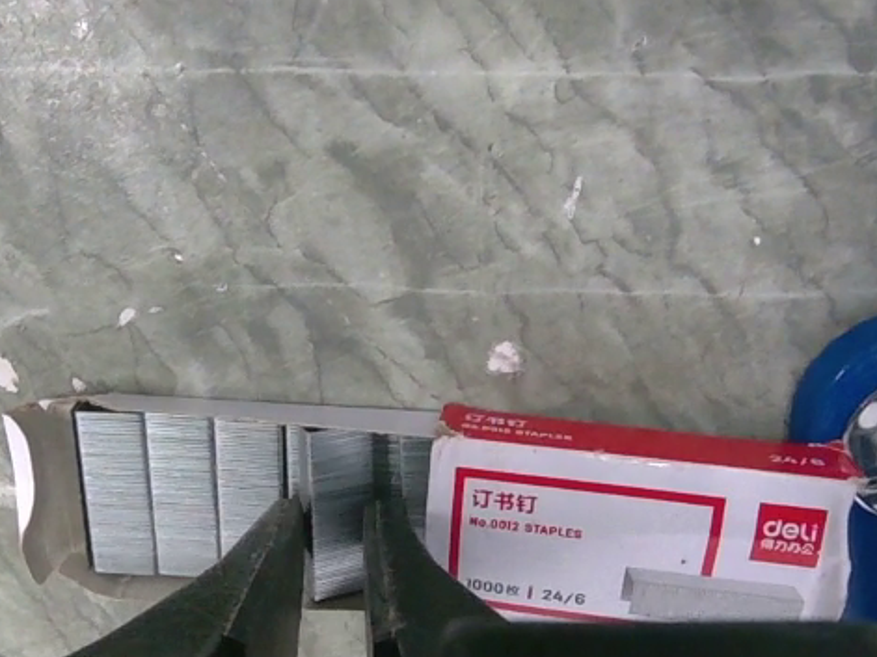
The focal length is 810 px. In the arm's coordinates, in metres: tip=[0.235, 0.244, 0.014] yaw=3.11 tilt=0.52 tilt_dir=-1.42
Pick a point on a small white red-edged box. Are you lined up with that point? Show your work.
Small white red-edged box: pixel (600, 523)
Going straight down, the gripper lands at: (337, 506)
Error right in the picture ≈ 0.047 m
Error up in the picture ≈ 0.002 m
Picture right, in the arm's axes = (cos(yaw), sin(yaw)) = (cos(3.11), sin(3.11)) = (-1.000, 0.032)
Picture up, in the arm's axes = (-sin(yaw), cos(yaw)) = (-0.032, -1.000)
Move = error right × picture right + error up × picture up = 0.047 × (-1.000, 0.032) + 0.002 × (-0.032, -1.000) = (-0.047, 0.000) m
New position = tip + move = (0.235, 0.244) + (-0.047, 0.000) = (0.188, 0.244) m
Length of the move = √((-0.047)² + 0.000²) = 0.047 m
Lined up (within 0.02 m)? 0.047 ≥ 0.02, so no
